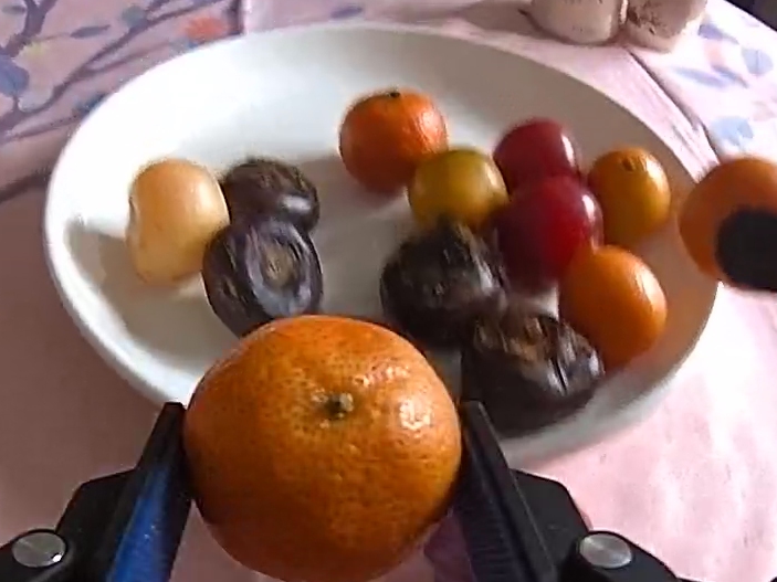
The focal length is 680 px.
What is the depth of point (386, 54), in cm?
34.2
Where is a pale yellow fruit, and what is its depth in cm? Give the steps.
Position in the image: (177, 198)
Endpoints: (174, 283), (182, 160)
Apparent span = sqrt((182 - 174)^2 + (283 - 160)^2) = 123 px
Real span: about 4.0 cm
Depth = focal length * real span / apparent span = 680 * 4.0 / 123 = 22.1 cm
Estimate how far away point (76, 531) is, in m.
0.083
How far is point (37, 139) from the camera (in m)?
0.317
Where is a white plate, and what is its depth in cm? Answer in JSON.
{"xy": [270, 93], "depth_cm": 32.4}
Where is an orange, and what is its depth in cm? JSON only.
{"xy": [325, 436], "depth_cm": 9.7}
